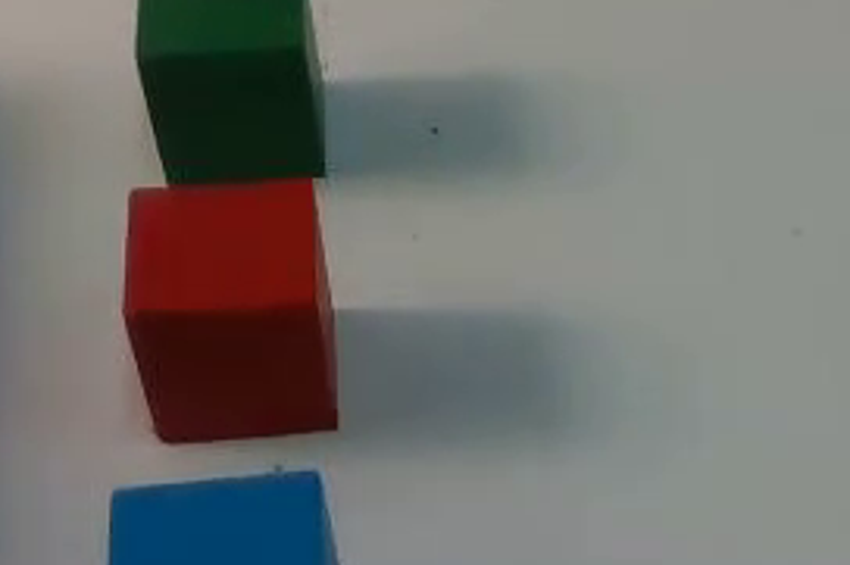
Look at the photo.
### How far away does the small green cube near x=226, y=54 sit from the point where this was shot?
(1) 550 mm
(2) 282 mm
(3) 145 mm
(1)

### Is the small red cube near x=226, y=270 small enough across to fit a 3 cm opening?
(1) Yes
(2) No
(2)

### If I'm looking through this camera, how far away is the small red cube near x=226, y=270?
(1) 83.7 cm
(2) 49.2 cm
(2)

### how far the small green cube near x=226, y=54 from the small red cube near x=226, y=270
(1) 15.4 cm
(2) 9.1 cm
(2)

